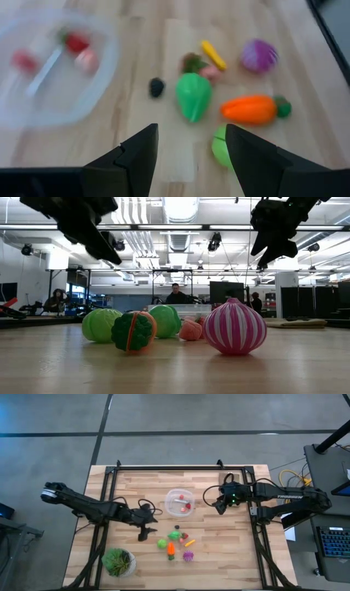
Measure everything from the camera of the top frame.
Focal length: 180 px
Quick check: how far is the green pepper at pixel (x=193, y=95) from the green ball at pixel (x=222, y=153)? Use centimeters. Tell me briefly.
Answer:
Straight line: 7.5 cm.
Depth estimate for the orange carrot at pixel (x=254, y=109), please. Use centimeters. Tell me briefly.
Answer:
Somewhere near 22.5 cm.
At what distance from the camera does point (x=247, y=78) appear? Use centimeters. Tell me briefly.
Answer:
Its depth is about 28.7 cm.
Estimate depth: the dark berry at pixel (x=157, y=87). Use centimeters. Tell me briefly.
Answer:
It's roughly 24.6 cm from the lens.
